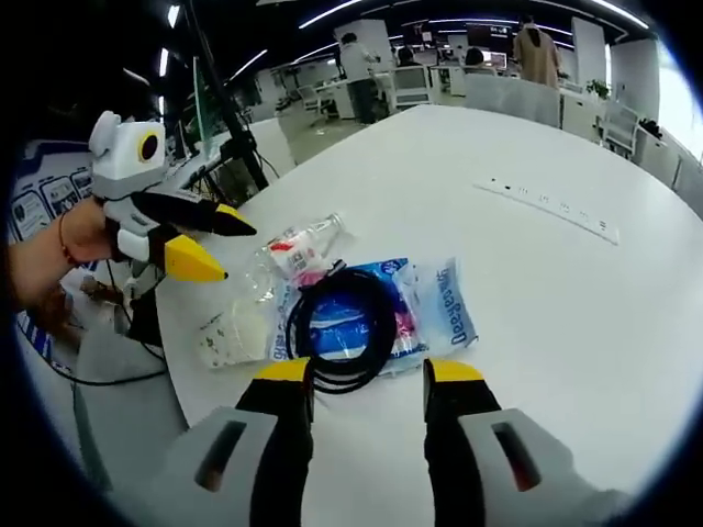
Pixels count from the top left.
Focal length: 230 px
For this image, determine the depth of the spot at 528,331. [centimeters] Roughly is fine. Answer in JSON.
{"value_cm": 18}

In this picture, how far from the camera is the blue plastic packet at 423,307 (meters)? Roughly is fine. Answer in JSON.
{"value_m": 0.22}

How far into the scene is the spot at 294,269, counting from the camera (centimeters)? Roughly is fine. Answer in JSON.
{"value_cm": 28}

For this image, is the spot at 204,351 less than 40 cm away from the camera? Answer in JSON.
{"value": true}

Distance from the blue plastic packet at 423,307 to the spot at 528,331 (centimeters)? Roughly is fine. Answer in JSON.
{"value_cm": 12}

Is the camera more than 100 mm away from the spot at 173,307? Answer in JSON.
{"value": true}

